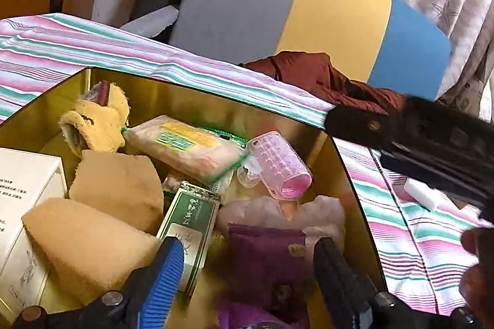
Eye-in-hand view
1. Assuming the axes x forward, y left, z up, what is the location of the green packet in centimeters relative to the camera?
[16.8, 3.5, -3.5]
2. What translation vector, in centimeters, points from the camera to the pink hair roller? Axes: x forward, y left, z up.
[25.6, -2.7, -0.1]
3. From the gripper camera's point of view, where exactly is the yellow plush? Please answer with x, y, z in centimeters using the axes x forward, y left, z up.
[21.5, 12.2, 3.8]
